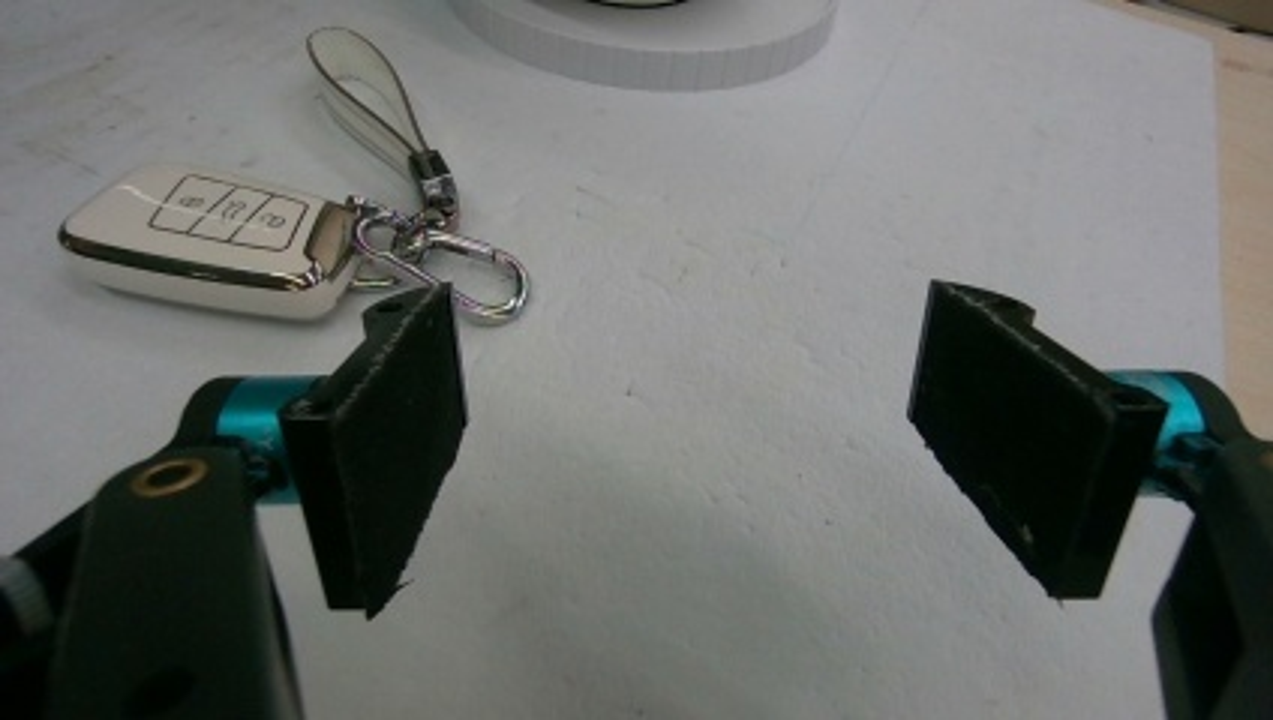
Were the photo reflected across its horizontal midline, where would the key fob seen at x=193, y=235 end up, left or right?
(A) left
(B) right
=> (A)
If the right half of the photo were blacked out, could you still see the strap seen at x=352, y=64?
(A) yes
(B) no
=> (A)
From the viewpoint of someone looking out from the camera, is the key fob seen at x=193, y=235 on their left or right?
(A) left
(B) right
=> (A)
